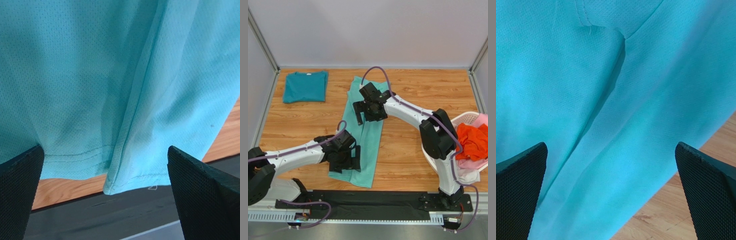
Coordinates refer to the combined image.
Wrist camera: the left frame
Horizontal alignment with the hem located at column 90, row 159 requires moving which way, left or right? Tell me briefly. Looks like left.
